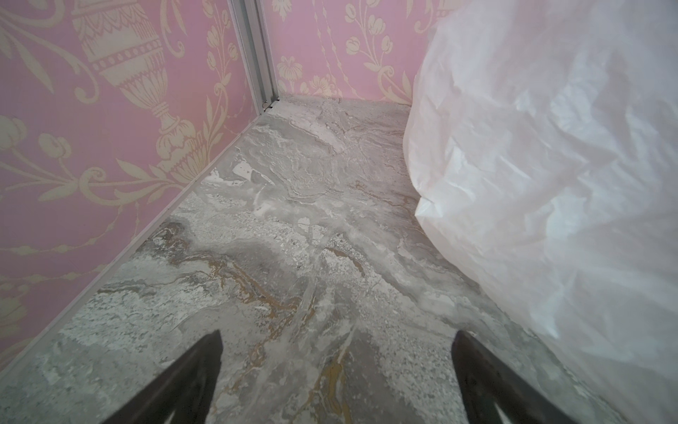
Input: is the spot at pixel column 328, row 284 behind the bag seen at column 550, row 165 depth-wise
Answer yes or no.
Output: Yes.
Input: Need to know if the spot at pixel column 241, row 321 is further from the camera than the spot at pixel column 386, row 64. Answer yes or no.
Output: No.
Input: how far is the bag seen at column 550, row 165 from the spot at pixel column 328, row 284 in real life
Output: 14.5 centimeters.
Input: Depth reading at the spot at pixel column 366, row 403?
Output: 13.1 centimeters.
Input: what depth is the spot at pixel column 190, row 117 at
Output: 32.3 centimeters.
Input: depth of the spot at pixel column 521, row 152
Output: 12.1 centimeters.
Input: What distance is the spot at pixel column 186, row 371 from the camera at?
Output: 7.3 centimeters.
